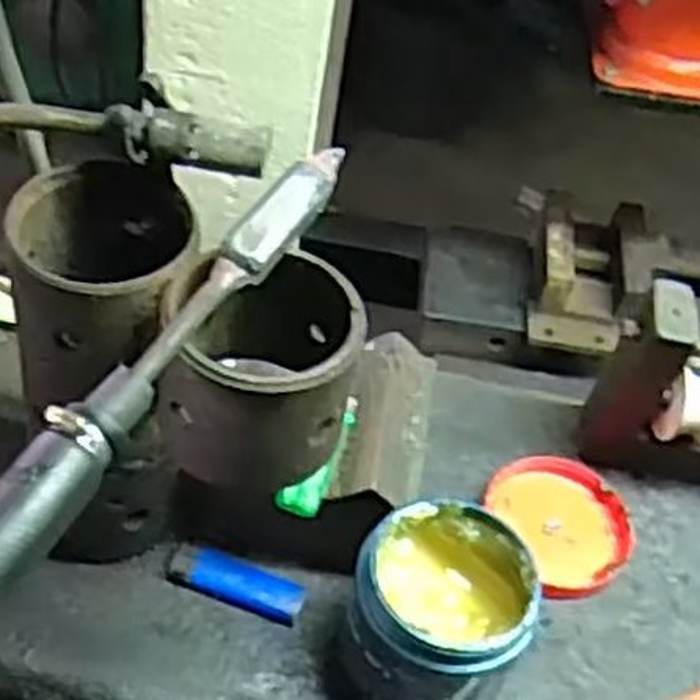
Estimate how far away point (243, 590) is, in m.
0.623
